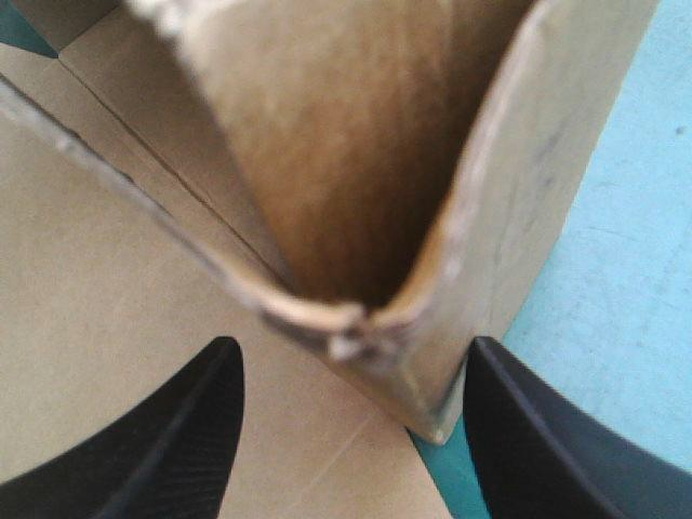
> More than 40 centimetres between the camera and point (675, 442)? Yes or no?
no
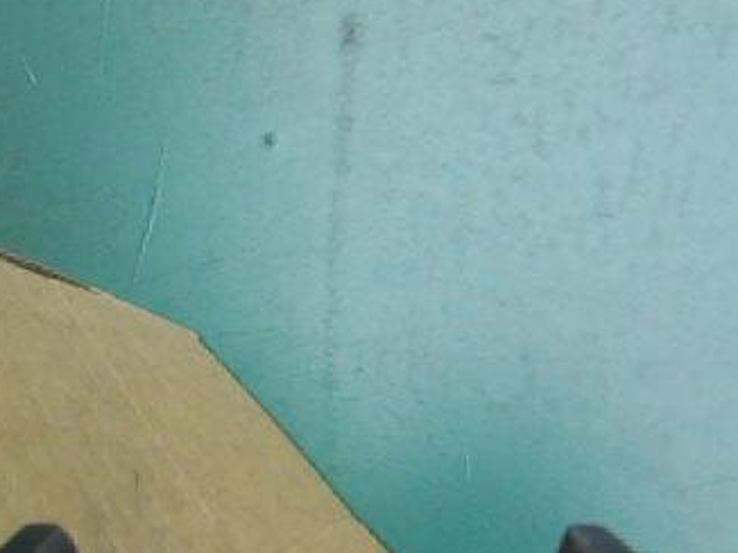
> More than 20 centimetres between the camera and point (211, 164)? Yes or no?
yes
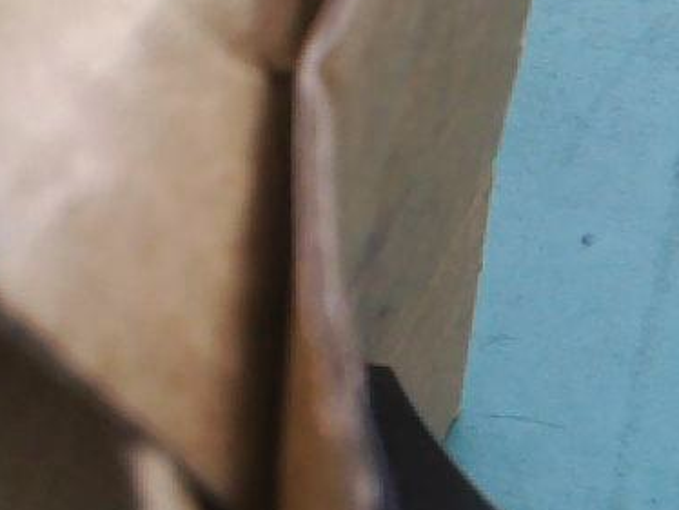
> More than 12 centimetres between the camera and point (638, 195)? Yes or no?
yes
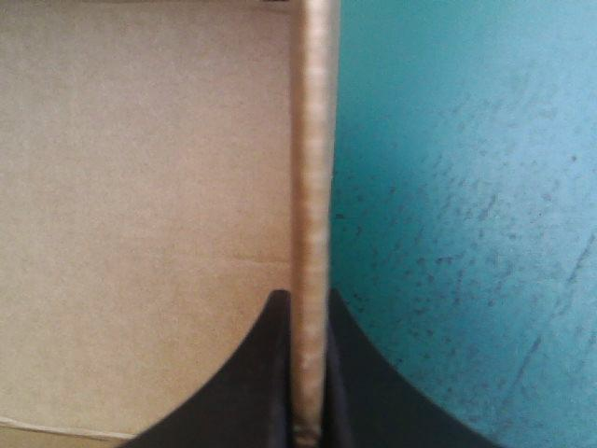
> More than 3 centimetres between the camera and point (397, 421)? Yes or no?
yes
